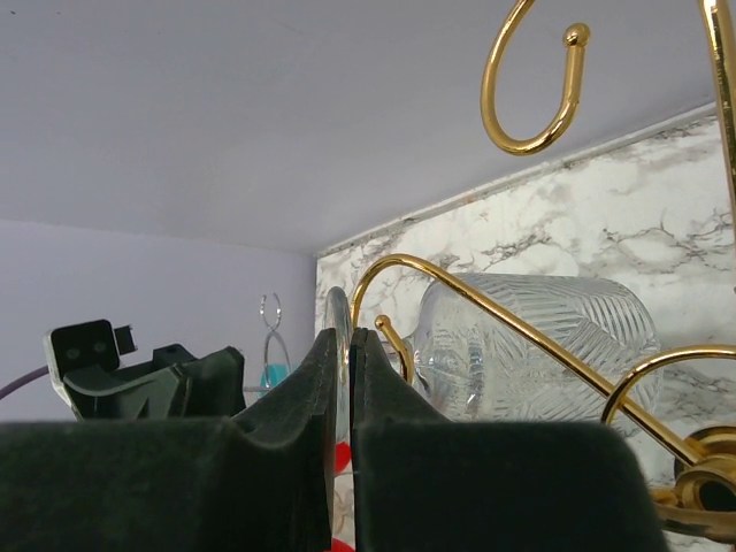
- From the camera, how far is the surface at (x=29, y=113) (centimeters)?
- 43.5 cm
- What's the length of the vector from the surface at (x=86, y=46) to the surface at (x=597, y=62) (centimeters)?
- 39.8 cm
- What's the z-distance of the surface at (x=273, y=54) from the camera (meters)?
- 0.355 m
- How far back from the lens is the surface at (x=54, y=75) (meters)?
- 0.378 m
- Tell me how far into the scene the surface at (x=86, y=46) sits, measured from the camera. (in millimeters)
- 343 mm
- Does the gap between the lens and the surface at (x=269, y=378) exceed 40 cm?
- yes
